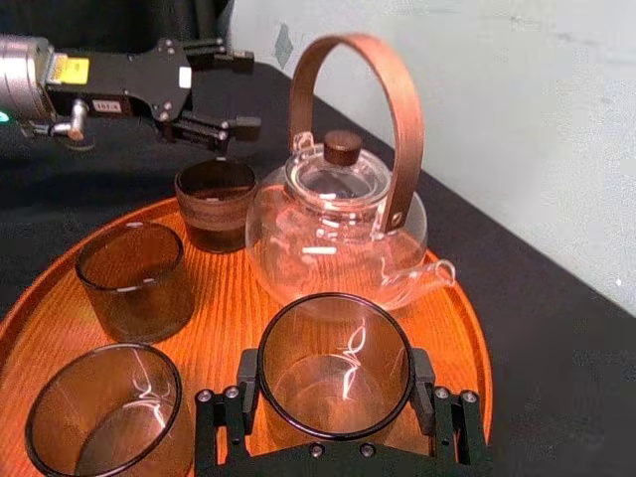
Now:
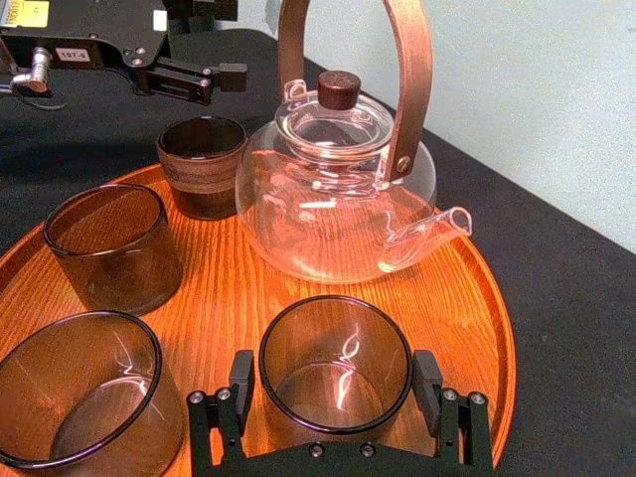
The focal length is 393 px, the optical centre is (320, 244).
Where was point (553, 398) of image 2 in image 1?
[525, 433]
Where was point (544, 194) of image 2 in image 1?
[528, 237]
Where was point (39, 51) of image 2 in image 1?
[78, 103]
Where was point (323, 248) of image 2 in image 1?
[323, 285]
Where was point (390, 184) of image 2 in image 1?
[385, 235]
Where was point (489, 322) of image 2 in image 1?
[471, 359]
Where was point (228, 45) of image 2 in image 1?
[240, 78]
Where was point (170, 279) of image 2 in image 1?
[183, 308]
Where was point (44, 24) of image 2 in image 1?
[84, 80]
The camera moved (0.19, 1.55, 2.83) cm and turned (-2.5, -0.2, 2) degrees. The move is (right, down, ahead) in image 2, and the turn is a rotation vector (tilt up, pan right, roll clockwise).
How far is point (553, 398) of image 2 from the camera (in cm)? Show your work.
In image 1: (525, 433)
Lens distortion: small
With the camera's turn undone = (525, 433) rotated by (2.5, 0.2, -2) degrees = (529, 406)
Disparity in x = 529 − 553 = -24 px
Pixels from centre = 529 − 320 = 209 px
Depth = (focal length × move right − pixels from centre × move ahead) ÷ disparity = (393 × 0.19 − 209 × 2.83) ÷ (-24) = (74.67 − 591.47) ÷ (-24) = -516.8 ÷ (-24) = 21.5 cm
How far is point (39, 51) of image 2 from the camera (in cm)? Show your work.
In image 1: (78, 103)
Lens distortion: small
With the camera's turn undone = (78, 103) rotated by (2.5, 0.2, -2) degrees = (71, 92)
Disparity in y = 92 − 51 = 41 px
Pixels from centre = 92 − 244 = -152 px
Depth = (focal length × move down − pixels from centre × move ahead) ÷ disparity = (393 × 1.55 − (-152) × 2.83) ÷ 41 = (609.15 − (-430.16)) ÷ 41 = 1039.31 ÷ 41 = 25.3 cm
